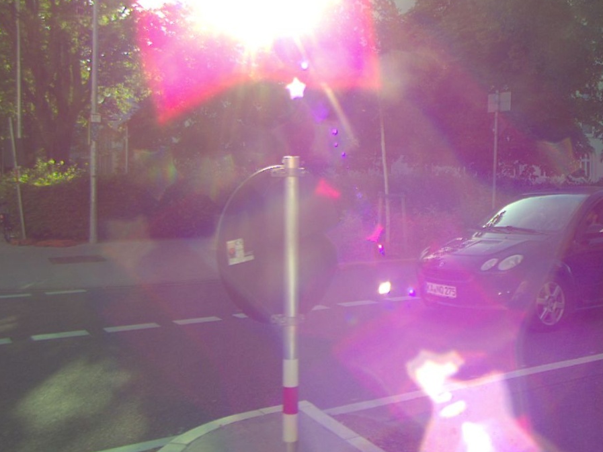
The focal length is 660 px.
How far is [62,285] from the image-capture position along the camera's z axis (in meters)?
9.87

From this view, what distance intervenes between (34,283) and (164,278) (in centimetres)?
185

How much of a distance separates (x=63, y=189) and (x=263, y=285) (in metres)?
8.01

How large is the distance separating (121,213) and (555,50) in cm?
1145

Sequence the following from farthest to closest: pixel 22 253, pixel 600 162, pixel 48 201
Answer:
pixel 600 162 → pixel 48 201 → pixel 22 253

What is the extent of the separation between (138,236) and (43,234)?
208 cm

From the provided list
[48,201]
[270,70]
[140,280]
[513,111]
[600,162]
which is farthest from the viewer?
[600,162]

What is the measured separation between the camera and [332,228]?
9.35 feet

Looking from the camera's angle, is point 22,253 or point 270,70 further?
point 270,70

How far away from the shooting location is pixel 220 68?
2422cm

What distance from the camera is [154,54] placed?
1719cm

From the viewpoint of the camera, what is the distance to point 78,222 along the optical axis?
1617cm

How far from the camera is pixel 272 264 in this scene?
1170 cm

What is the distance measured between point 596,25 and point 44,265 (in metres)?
13.1

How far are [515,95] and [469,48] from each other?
247 cm

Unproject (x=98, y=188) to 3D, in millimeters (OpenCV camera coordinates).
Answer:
(-4765, -877, 16052)

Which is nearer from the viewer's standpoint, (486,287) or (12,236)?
(486,287)

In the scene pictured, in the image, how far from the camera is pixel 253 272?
35.5 feet

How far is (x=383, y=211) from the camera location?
545 inches

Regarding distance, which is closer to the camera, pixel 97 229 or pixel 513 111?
pixel 97 229

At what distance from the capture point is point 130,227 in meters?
16.6

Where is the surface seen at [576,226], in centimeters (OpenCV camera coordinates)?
(307, 0, 719)

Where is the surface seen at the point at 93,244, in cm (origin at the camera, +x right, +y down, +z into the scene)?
(-440, 35, 1461)
